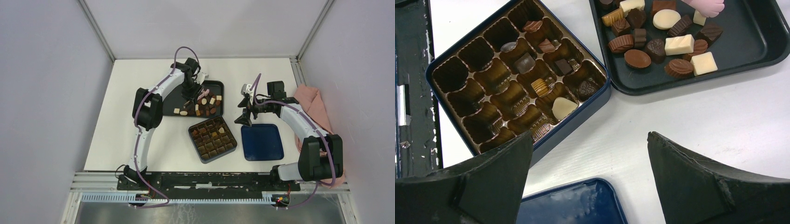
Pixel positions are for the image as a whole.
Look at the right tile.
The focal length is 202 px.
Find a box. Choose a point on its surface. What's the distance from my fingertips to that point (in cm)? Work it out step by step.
Where the fingertips would meet: at (589, 135), depth ≈ 15.0 cm
Box: at (451, 75), depth ≈ 27.7 cm
Ahead = object depth - fingertip depth = 27.7 - 15.0 = 12.7 cm
Right of the fingertips ≈ -19.3 cm
Down from the fingertips ≈ -6.8 cm
Total distance = √(ahead² + right² + down²) = √(12.7² + (-19.3)² + (-6.8)²) = 24.1 cm
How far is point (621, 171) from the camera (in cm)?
26.4
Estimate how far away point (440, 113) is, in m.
0.312
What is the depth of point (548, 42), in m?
0.293
